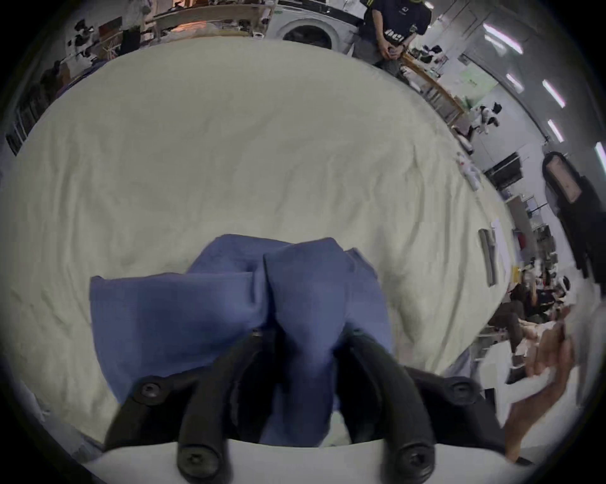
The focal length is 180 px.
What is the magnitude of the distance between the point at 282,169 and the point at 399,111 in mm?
451

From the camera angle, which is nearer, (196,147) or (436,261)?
(196,147)

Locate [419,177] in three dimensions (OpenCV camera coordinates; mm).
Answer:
(220, -124, 281)

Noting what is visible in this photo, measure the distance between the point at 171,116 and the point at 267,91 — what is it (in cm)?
15.6

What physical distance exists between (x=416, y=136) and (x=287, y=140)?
0.368 metres

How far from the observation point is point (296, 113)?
22.4cm

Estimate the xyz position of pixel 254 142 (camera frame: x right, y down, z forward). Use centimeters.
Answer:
(-5.7, -11.7, 18.5)

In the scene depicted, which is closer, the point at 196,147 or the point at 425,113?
the point at 196,147

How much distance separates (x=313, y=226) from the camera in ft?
0.587

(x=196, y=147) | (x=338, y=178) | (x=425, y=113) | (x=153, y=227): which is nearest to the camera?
(x=153, y=227)

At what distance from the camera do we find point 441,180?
1.039ft

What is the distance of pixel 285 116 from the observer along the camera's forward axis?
0.703ft

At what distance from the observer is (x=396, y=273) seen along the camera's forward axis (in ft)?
0.682

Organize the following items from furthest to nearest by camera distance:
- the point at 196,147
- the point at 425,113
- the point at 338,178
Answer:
the point at 425,113, the point at 338,178, the point at 196,147

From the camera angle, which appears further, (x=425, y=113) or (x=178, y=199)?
(x=425, y=113)

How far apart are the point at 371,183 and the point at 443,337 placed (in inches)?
11.08

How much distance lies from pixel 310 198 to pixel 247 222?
7.1 centimetres

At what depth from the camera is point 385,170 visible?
24.8cm

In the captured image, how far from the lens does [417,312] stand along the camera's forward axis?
0.673 feet

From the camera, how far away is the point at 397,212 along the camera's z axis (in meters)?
0.231

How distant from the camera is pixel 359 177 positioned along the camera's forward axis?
22.3 cm

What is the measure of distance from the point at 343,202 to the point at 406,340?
0.655 feet

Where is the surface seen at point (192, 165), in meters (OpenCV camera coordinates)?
(-0.115, -0.080, 0.153)
